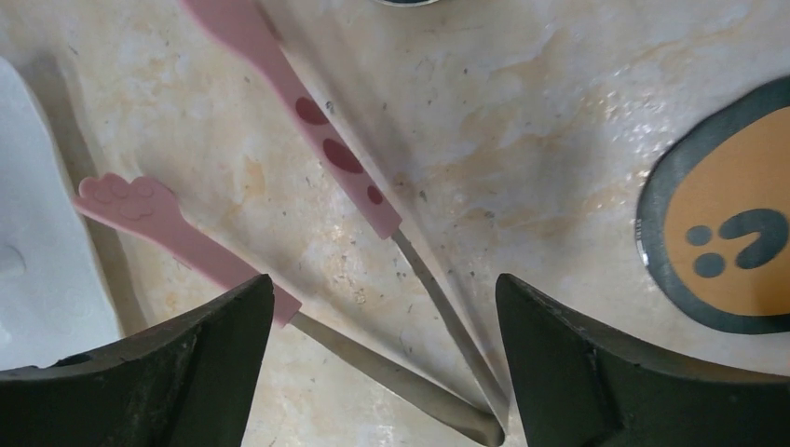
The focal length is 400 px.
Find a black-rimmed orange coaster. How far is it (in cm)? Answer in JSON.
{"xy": [715, 200], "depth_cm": 13.9}
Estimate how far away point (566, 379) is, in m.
0.091
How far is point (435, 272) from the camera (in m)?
0.186
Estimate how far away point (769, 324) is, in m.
0.145
